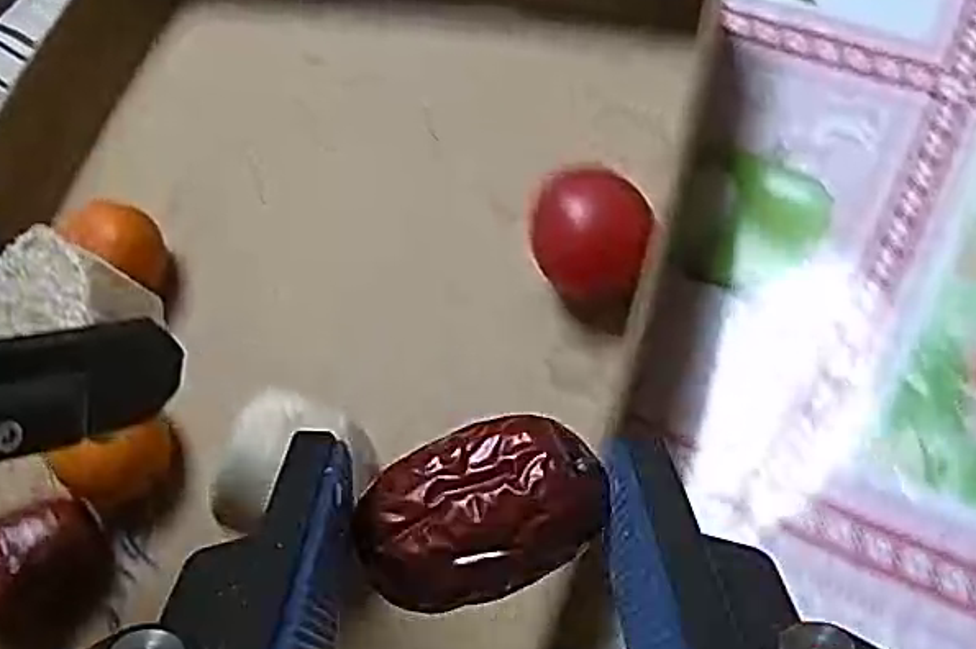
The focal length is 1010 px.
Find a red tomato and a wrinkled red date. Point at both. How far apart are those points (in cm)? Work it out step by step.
Red tomato: pixel (594, 223), depth ≈ 23.1 cm
Wrinkled red date: pixel (494, 505), depth ≈ 11.5 cm
Difference across the image ≈ 4.0 cm
Depth difference = 23.1 - 11.5 = 11.6 cm
Distance = √(difference across the image² + depth difference²) = √(4.0² + 11.6²) = 12.3 cm
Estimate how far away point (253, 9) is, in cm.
34.0
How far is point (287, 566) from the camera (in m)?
0.09
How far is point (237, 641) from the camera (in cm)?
8.3
